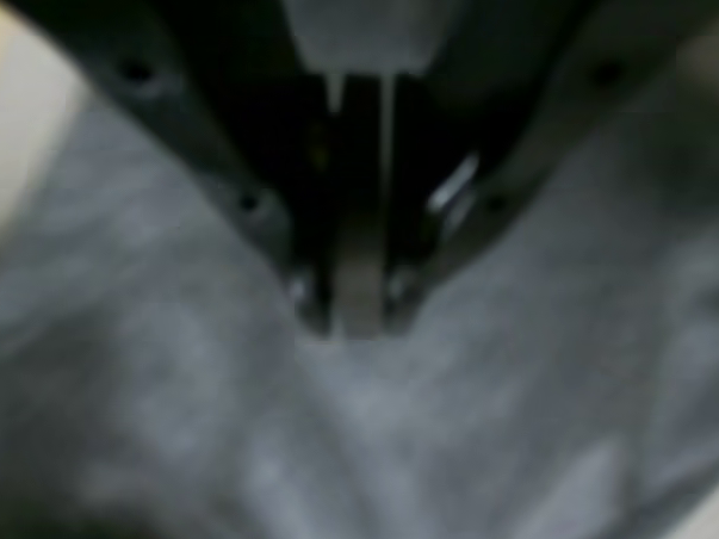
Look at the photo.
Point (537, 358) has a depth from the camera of 171 mm.
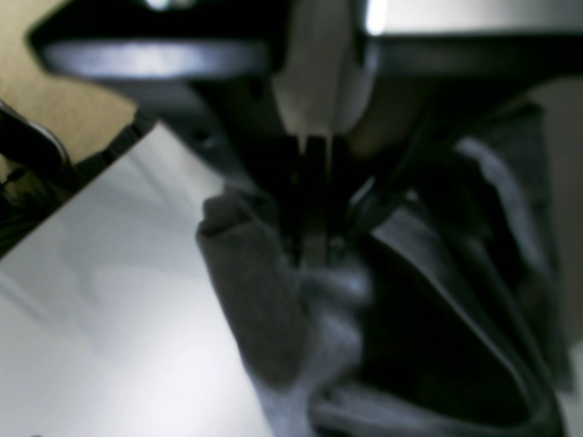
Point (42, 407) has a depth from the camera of 292 mm.
